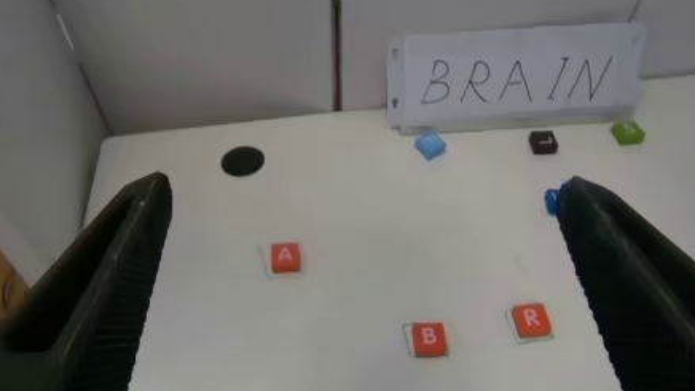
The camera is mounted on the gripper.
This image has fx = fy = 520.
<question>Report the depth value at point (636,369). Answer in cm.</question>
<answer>about 9.6cm</answer>
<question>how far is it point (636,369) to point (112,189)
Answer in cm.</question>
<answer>about 66.8cm</answer>
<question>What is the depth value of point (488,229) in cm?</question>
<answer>about 61.6cm</answer>
